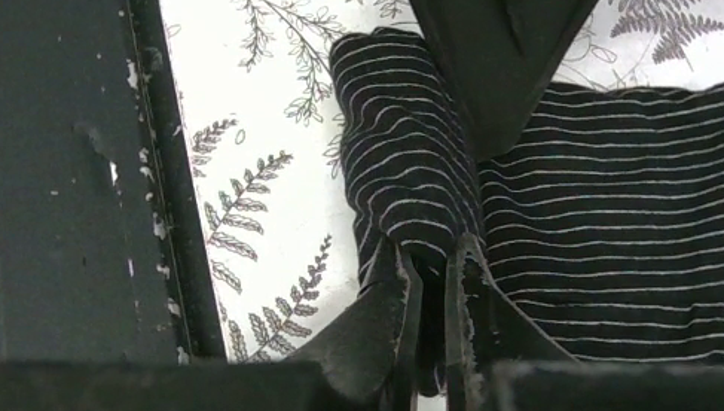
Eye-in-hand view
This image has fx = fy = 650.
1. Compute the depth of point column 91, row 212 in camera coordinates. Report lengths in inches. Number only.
7
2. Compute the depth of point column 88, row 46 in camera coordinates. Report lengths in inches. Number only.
8
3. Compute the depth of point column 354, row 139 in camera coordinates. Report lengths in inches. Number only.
7
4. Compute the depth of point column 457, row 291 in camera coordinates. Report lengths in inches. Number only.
4
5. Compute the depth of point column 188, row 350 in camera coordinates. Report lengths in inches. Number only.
7
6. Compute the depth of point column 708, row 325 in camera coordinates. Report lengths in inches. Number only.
7
